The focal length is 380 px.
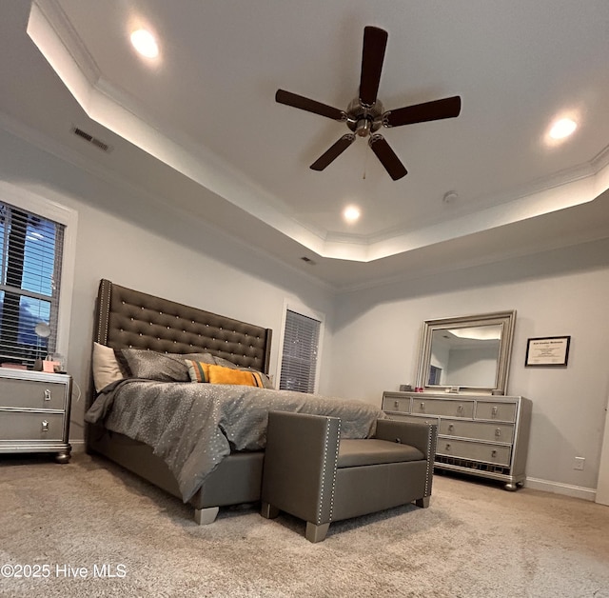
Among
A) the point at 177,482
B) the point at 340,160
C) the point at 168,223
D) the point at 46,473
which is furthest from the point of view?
the point at 168,223

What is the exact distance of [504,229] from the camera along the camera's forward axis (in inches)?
155

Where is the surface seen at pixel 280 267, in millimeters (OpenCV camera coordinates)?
(-348, -457, 5445)

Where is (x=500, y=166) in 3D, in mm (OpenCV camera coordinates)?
(1760, -1189, 3400)

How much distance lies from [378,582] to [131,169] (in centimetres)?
361

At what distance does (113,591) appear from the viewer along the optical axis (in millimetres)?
1308

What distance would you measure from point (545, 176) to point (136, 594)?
4137 millimetres

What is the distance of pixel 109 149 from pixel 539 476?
5.08 m

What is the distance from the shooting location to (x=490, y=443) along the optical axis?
377 centimetres

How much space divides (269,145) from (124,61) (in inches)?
48.4

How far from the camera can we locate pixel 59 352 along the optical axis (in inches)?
125

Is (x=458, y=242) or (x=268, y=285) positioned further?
(x=268, y=285)

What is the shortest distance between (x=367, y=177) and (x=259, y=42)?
5.47 ft

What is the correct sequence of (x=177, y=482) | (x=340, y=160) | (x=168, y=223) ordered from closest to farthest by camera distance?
(x=177, y=482) < (x=340, y=160) < (x=168, y=223)

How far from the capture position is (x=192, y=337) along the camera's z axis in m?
4.10

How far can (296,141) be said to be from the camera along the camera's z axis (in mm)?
3289

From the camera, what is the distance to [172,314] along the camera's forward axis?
396cm

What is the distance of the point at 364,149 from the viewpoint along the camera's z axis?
10.8ft

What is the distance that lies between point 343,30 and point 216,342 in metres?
3.19

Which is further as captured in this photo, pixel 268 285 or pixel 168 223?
pixel 268 285

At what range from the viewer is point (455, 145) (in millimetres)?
3180

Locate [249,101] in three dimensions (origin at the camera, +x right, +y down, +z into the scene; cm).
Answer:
(-42, -150, 288)

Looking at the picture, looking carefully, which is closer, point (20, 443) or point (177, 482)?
point (177, 482)
